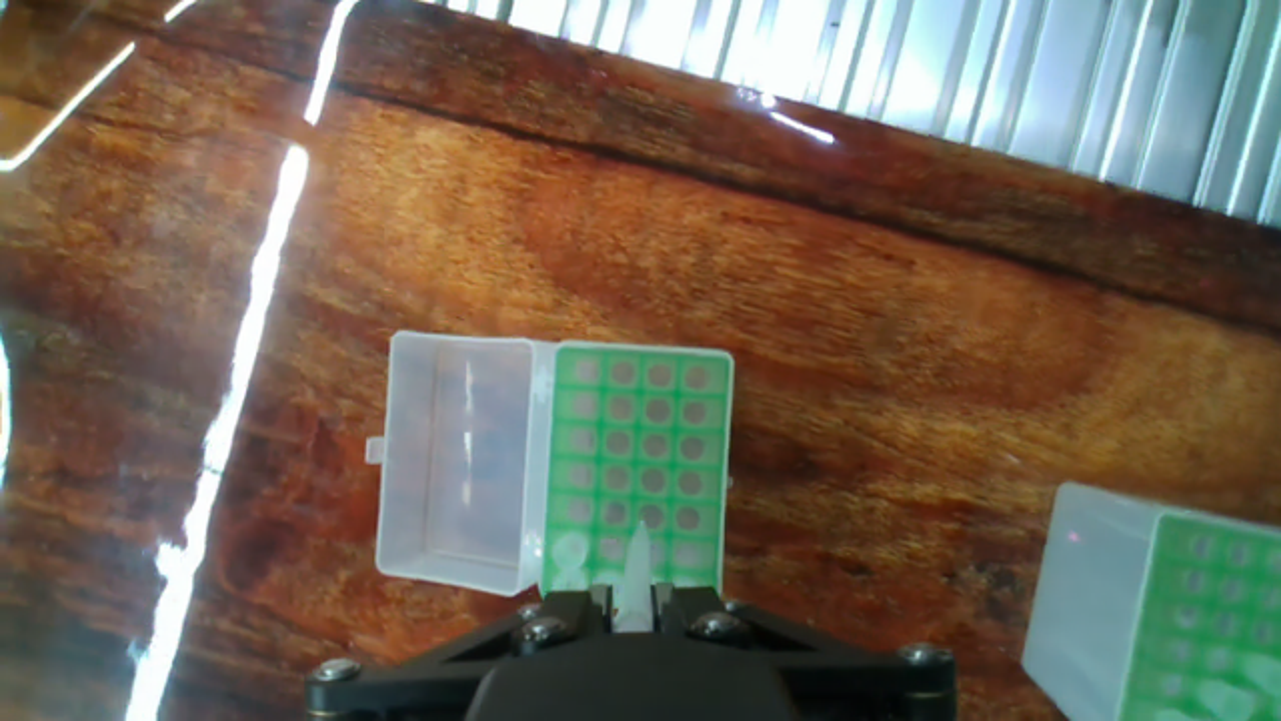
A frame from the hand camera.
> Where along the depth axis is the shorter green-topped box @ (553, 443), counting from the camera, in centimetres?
Roughly 43.0 cm.
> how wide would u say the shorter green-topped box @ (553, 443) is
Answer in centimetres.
Roughly 11.4 cm.
